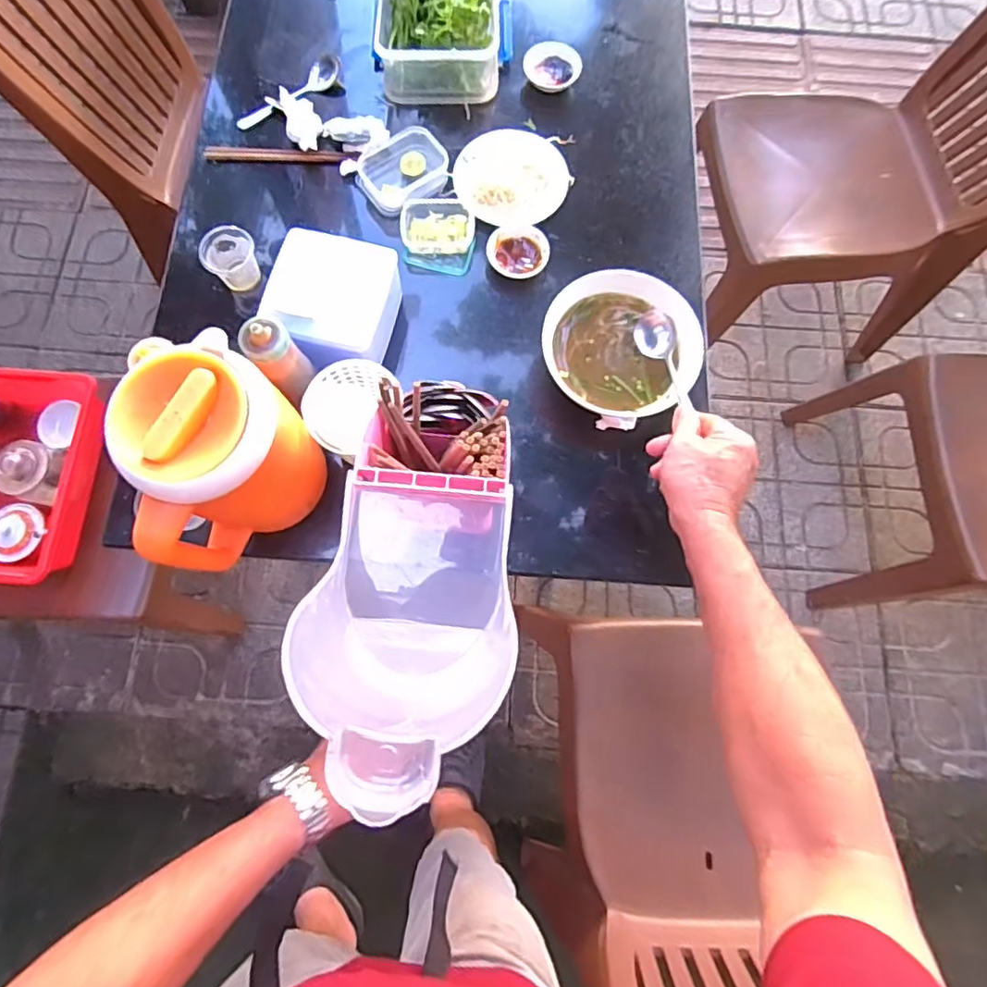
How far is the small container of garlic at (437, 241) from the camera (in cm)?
77.0
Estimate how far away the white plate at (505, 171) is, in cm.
78.0
